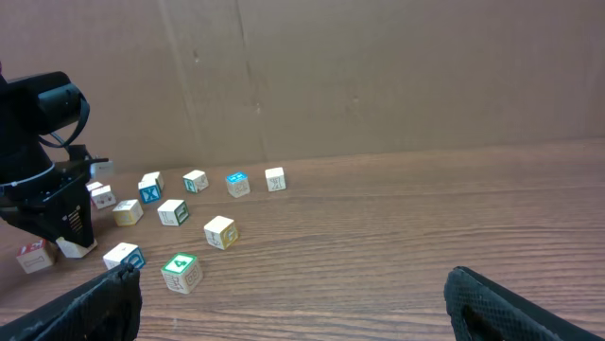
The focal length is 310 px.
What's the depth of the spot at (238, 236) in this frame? Somewhere near 42.9 centimeters.
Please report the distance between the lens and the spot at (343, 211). 45.1 centimeters from the camera.
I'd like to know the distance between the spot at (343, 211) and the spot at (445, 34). Roughly 35.1 centimeters.
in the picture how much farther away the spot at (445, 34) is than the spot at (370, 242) The spot at (445, 34) is farther by 13.5 centimeters.
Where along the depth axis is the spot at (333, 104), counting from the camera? I'd estimate 59.1 centimeters.
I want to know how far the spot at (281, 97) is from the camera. Around 59.6 centimeters.
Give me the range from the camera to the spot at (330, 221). Around 43.3 centimeters.
